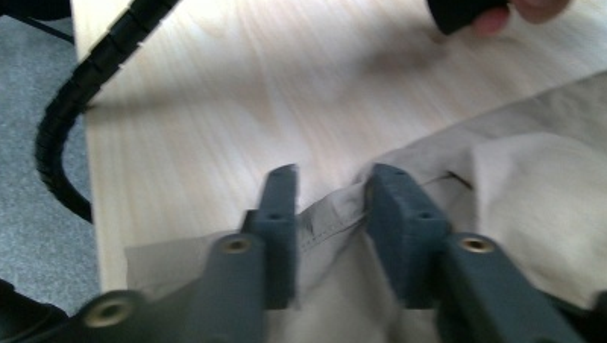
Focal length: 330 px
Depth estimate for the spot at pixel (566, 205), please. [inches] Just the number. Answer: 4.1
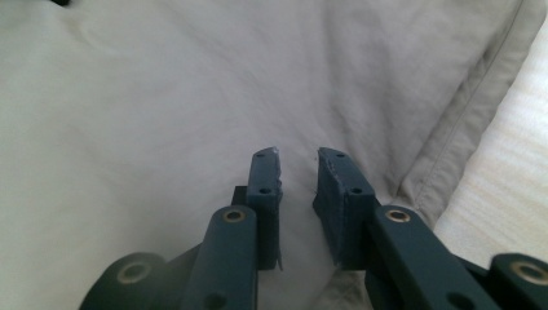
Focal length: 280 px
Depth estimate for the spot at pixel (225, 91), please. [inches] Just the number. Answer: 5.8
